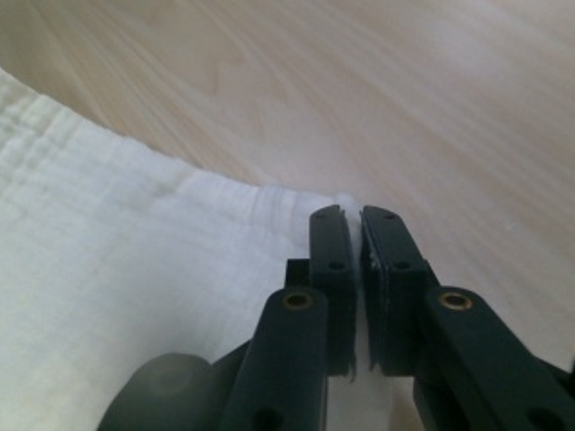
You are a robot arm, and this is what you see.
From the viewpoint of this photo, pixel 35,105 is 203 mm away.
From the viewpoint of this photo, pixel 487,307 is 63 mm away.
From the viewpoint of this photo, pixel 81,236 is 161 mm away.
